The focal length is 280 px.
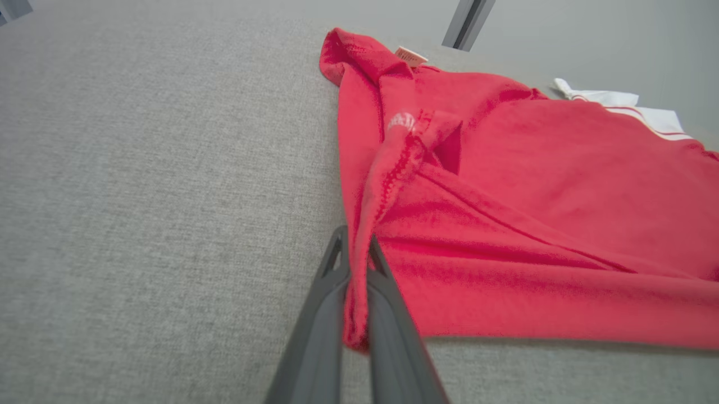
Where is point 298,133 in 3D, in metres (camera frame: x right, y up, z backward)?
(-0.040, 0.052, -0.176)

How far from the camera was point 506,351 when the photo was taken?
0.131 m

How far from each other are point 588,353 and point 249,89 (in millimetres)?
261

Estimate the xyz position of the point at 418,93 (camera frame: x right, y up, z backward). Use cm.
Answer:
(4.6, 9.8, -22.2)

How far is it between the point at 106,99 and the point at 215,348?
0.567ft

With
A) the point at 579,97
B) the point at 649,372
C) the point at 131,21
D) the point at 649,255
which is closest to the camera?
the point at 649,372

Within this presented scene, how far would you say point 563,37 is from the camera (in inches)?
23.78

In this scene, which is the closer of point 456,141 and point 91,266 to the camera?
point 91,266

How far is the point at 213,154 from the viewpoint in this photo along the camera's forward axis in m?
0.154

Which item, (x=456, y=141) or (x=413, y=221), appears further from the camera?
(x=456, y=141)

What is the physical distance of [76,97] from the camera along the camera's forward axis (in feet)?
0.534

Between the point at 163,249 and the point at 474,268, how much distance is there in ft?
0.483

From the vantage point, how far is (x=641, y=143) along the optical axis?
247mm

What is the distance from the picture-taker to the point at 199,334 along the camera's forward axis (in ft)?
0.351

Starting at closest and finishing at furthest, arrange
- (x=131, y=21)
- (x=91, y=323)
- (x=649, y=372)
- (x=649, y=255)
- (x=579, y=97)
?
1. (x=91, y=323)
2. (x=649, y=372)
3. (x=649, y=255)
4. (x=131, y=21)
5. (x=579, y=97)

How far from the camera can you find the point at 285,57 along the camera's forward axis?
0.231 m

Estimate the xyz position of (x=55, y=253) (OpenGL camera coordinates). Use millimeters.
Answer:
(-132, -17, -111)

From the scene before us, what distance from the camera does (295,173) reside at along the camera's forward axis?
15.7cm

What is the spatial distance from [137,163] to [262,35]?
17.9cm

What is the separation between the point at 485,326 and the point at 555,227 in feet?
0.278

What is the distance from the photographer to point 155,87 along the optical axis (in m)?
0.179

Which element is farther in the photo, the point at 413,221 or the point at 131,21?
the point at 131,21
